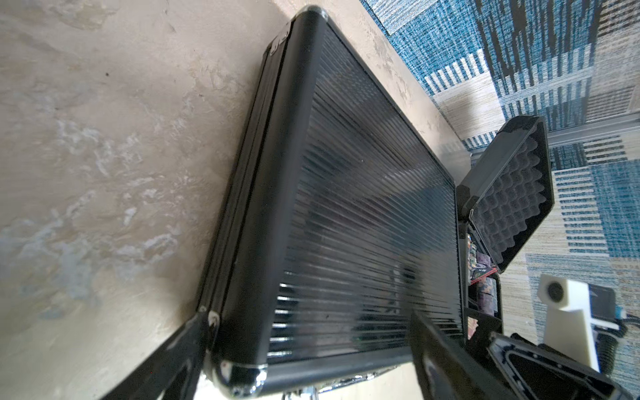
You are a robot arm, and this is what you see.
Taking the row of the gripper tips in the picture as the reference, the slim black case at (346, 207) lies above it.
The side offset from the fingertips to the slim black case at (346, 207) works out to 24 millimetres right.
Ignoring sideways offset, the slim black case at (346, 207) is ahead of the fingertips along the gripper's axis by 66 millimetres.
